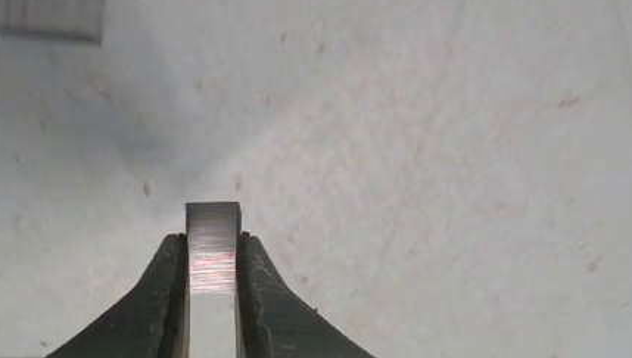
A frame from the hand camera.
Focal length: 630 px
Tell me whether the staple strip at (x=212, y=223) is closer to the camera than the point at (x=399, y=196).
yes

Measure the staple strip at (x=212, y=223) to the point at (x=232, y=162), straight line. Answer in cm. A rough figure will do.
3 centimetres or so.

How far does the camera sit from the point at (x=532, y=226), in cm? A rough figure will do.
The camera is 21 centimetres from the point at (x=532, y=226).

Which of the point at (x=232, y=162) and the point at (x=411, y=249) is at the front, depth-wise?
It looks like the point at (x=232, y=162) is nearer.

